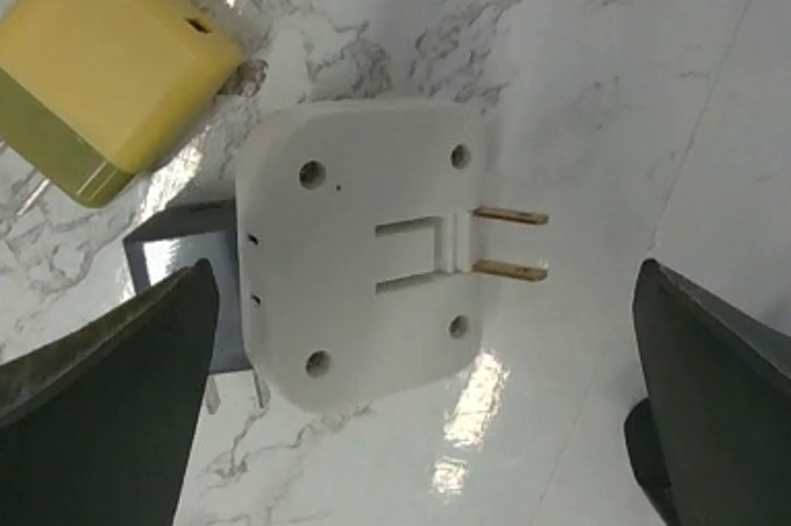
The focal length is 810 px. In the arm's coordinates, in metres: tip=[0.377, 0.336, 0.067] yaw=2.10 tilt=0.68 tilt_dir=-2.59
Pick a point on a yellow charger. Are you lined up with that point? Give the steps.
Yellow charger: at (102, 62)
Going straight down, the gripper lands at: (425, 242)
Gap right in the picture ≈ -0.065 m
Gap up in the picture ≈ 0.041 m
Picture right, in the arm's axes = (cos(yaw), sin(yaw)) = (cos(2.10), sin(2.10)) = (-0.505, 0.863)
Picture up, in the arm's axes = (-sin(yaw), cos(yaw)) = (-0.863, -0.505)
Move = gap right × picture right + gap up × picture up = -0.065 × (-0.505, 0.863) + 0.041 × (-0.863, -0.505) = (-0.003, -0.077) m
Target = tip + move = (0.377, 0.336) + (-0.003, -0.077) = (0.374, 0.259) m
Length of the move = √((-0.003)² + (-0.077)²) = 0.077 m
Lined up (within 0.02 m)? 0.077 ≥ 0.02, so no
